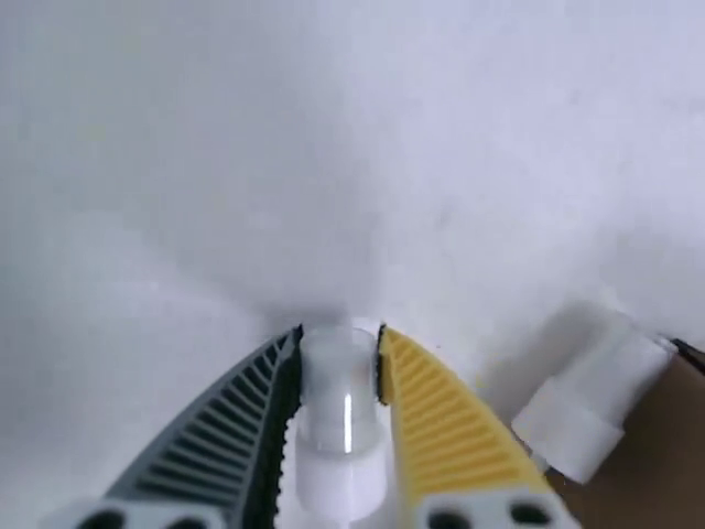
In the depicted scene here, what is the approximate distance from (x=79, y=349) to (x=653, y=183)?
0.572 ft

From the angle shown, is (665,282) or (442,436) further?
(665,282)

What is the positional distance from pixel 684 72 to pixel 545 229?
0.06 m

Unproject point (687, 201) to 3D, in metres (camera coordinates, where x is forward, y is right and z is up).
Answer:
(0.147, 0.098, 0.019)

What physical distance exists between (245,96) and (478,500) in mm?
107

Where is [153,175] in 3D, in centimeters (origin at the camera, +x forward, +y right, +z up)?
(13.3, -5.4, 2.4)

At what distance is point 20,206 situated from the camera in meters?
0.13

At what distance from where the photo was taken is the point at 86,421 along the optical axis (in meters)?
0.15

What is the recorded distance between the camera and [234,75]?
0.418 ft

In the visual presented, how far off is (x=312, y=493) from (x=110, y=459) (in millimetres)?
73

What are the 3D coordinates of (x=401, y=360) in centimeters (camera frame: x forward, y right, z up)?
(12.3, 1.2, -2.3)

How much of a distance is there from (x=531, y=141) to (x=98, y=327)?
135mm

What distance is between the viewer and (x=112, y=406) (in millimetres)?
154

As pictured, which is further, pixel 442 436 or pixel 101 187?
pixel 101 187

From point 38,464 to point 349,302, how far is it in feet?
0.37

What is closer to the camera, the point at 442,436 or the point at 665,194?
the point at 442,436

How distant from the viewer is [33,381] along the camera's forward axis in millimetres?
149

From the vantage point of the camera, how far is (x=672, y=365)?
15.1 centimetres

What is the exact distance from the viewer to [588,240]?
14.9 centimetres

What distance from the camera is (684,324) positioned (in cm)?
16.2

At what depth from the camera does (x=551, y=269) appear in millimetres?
151
